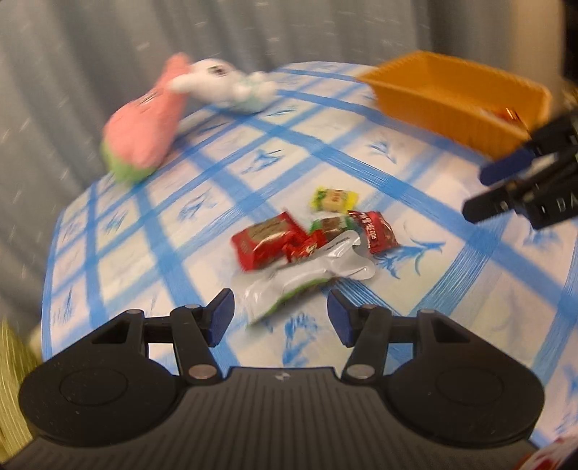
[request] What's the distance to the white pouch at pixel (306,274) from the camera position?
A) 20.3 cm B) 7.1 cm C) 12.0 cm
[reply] A) 20.3 cm
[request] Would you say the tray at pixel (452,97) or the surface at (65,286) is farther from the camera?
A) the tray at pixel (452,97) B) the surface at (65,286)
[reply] A) the tray at pixel (452,97)
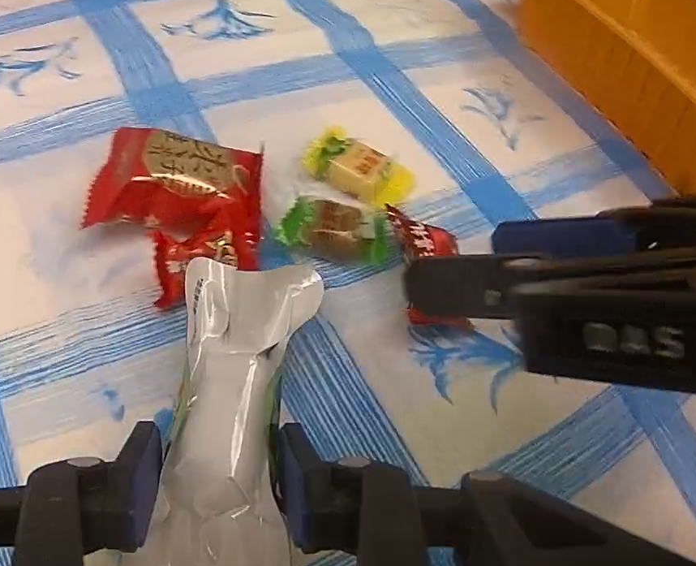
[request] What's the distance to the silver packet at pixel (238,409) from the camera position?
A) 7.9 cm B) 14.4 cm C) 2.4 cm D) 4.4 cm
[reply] B) 14.4 cm
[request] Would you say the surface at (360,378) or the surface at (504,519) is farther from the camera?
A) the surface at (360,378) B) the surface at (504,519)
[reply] A) the surface at (360,378)
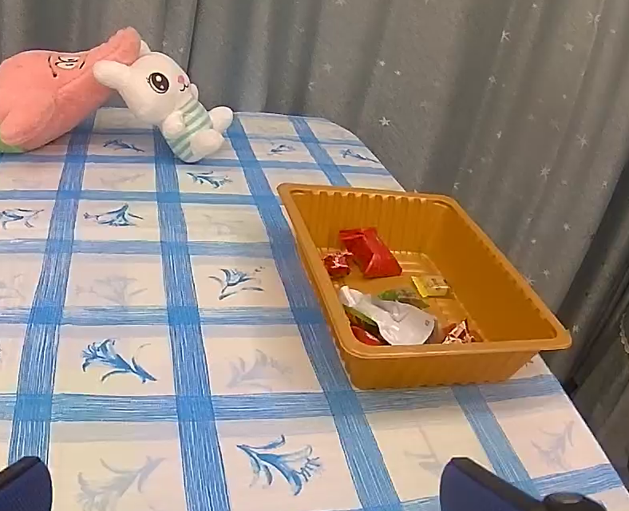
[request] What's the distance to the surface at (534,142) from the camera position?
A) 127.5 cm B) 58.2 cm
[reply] A) 127.5 cm
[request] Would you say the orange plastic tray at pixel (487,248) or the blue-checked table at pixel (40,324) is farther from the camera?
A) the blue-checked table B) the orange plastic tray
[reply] B) the orange plastic tray
